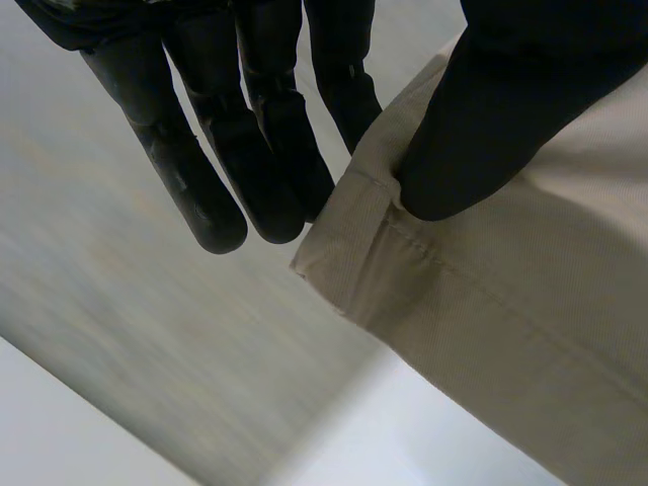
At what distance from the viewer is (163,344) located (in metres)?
0.601

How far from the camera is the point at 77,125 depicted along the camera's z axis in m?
0.539

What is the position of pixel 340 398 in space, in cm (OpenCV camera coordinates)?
(2.3, 21.9, 57.0)

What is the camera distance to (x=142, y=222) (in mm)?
572

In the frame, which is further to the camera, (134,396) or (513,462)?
(134,396)

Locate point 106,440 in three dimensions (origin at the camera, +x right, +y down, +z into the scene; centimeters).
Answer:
(-29.2, 26.0, 52.6)

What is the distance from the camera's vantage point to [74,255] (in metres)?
0.560

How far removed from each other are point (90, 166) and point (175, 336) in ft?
0.896

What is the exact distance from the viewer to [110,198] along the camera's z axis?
560 mm

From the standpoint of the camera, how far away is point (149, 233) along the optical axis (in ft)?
1.891

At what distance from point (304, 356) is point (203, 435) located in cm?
20.4

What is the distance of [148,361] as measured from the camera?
0.600 metres

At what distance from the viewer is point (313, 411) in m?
0.649

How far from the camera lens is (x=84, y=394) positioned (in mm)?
586

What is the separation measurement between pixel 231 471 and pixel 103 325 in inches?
12.23

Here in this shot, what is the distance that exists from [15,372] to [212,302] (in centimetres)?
26.2

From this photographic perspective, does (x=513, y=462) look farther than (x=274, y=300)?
No

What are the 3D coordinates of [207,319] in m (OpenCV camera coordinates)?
(-0.181, 0.112, 0.609)

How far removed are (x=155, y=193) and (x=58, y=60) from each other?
0.210 m

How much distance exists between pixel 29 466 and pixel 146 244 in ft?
0.951
